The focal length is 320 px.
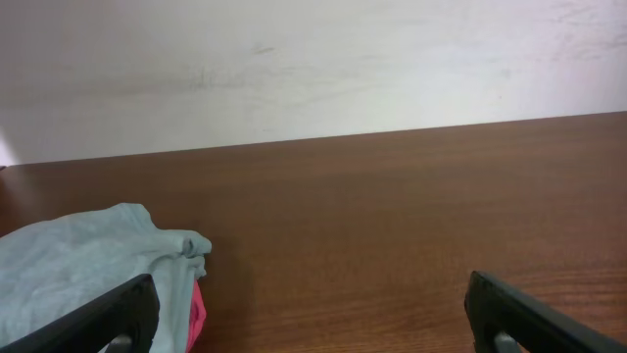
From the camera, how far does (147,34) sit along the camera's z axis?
0.522 metres

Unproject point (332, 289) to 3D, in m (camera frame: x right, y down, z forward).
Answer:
(0.018, 0.109, 0.307)

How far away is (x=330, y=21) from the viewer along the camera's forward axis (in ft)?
1.739

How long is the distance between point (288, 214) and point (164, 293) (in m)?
0.208

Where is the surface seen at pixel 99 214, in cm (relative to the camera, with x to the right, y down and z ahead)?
(-20.8, 3.6, 30.6)

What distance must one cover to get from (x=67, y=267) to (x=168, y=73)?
415 mm

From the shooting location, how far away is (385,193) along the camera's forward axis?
17.53 inches

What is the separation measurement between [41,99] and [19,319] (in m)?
0.529

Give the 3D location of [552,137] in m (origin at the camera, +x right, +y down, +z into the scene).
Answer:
(0.428, -0.071, 0.568)

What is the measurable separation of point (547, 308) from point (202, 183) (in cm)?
48.9

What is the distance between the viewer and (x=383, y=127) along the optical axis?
629mm

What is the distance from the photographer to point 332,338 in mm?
263

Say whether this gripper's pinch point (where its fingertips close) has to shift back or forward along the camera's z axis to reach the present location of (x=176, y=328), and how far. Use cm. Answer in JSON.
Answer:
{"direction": "forward", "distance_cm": 12.7}

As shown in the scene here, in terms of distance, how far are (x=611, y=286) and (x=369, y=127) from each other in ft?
1.392

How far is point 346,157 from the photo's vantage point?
1.803ft

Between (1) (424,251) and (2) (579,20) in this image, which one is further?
(2) (579,20)

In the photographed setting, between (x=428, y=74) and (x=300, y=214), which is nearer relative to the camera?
(x=300, y=214)

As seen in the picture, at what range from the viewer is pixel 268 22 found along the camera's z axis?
524 mm

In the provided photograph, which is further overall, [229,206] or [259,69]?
[259,69]

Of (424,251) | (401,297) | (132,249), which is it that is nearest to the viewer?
(132,249)

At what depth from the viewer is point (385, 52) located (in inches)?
22.07

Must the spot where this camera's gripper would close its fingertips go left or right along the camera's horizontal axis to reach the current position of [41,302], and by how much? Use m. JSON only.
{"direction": "left", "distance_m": 0.171}

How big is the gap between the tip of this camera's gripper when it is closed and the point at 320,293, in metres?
0.222

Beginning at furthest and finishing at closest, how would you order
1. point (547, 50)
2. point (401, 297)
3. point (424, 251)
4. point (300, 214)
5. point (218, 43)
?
1. point (547, 50)
2. point (218, 43)
3. point (300, 214)
4. point (424, 251)
5. point (401, 297)

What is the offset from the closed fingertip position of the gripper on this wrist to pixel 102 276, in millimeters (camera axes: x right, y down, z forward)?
(-148, 35, 126)

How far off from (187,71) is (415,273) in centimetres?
48.7

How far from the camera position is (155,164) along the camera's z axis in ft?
1.883
